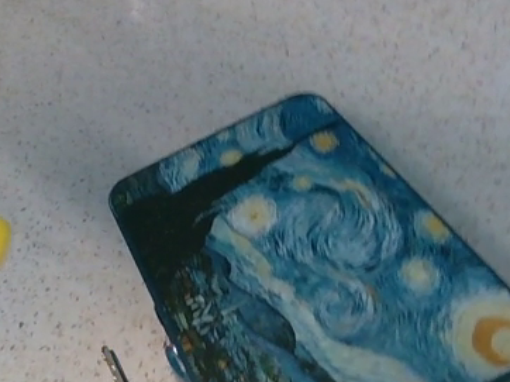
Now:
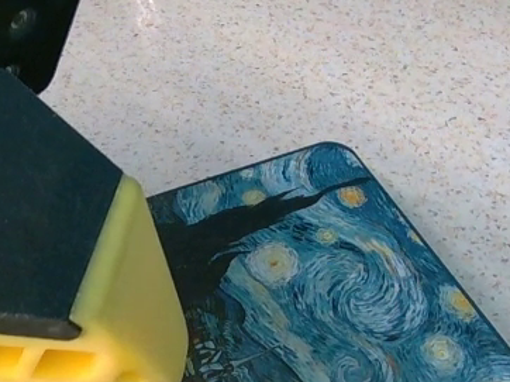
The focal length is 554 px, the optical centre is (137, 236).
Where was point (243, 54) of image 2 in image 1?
[223, 22]
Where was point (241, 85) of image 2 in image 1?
[224, 53]
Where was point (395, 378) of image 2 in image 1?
[375, 305]
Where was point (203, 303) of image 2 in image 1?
[191, 262]
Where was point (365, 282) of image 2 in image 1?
[342, 220]
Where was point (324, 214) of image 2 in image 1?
[299, 163]
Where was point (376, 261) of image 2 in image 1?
[351, 198]
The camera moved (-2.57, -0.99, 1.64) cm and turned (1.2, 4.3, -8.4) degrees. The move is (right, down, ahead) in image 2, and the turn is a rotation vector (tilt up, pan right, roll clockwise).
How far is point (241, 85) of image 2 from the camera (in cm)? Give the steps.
Same point in image 1: (224, 53)
Lens distortion: small
With the camera's turn undone = (224, 53) rotated by (-1.2, -4.3, 8.4) degrees = (206, 79)
Disparity in x = 206 - 241 = -35 px
Pixels from centre = 206 - 137 = 69 px
Depth = (focal length × move right - pixels from centre × move ahead) / disparity = (554 × (-2.57) - 69 × 1.64) / (-35) = (-1423.78 - 113.16) / (-35) = -1536.94 / (-35) = 43.9 cm
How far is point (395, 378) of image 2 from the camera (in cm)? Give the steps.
Same point in image 1: (375, 305)
Lens distortion: small
With the camera's turn undone = (375, 305) rotated by (-1.2, -4.3, 8.4) degrees = (315, 345)
Disparity in x = 315 - 395 = -80 px
Pixels from centre = 315 - 137 = 178 px
Depth = (focal length × move right - pixels from centre × move ahead) / disparity = (554 × (-2.57) - 178 × 1.64) / (-80) = (-1423.78 - 291.92) / (-80) = -1715.7 / (-80) = 21.4 cm
